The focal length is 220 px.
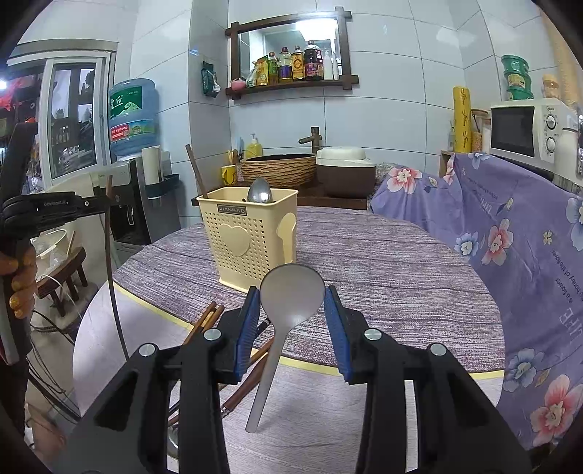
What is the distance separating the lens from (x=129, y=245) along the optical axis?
931mm

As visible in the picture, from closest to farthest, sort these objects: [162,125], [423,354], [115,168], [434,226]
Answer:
[423,354]
[434,226]
[115,168]
[162,125]

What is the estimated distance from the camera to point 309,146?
1218 mm

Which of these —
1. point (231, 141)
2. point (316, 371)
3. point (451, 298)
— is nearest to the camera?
point (316, 371)

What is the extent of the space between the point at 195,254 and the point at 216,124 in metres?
0.962

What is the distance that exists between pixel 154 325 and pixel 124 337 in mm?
57

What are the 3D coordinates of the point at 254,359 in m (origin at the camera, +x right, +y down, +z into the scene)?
(-0.044, 0.145, 0.230)

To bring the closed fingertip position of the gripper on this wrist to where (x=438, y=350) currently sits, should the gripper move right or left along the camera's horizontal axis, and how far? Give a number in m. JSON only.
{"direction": "right", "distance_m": 0.050}

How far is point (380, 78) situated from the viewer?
0.952 metres

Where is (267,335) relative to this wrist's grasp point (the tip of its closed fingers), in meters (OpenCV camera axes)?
(-0.033, 0.093, 0.140)

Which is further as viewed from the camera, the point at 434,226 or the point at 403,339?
the point at 434,226

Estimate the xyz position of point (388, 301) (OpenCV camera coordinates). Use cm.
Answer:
(14.4, 10.0, 30.4)

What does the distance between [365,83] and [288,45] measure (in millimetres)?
521

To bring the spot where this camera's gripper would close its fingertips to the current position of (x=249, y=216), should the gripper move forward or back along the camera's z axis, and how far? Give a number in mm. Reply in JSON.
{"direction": "forward", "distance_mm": 147}

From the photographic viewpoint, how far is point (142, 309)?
305 millimetres

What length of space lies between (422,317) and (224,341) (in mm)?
285

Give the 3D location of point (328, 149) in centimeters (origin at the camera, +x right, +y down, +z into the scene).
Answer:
(13.4, -31.5, 77.9)

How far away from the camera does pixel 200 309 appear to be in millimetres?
315

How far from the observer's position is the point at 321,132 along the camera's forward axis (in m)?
1.170

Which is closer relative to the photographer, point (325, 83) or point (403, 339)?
point (403, 339)

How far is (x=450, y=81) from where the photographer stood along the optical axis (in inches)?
32.41

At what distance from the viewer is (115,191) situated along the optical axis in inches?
32.26

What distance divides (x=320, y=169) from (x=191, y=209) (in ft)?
2.323

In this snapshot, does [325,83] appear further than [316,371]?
Yes

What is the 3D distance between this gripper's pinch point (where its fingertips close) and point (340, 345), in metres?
0.055

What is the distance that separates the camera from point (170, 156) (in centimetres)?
99.6

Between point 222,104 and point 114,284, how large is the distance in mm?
1182
